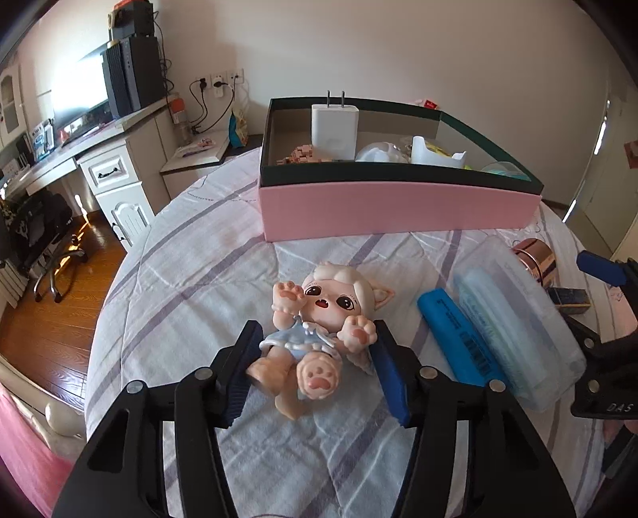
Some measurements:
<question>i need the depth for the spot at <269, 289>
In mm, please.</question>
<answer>146 millimeters</answer>
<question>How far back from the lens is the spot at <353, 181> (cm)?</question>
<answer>15 centimeters</answer>
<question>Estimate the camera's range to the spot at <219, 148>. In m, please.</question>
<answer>0.95 meters</answer>
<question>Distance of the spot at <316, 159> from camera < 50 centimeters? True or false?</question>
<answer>true</answer>
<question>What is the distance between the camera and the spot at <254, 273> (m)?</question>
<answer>0.15 meters</answer>
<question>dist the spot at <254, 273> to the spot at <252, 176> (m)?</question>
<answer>0.13 meters</answer>
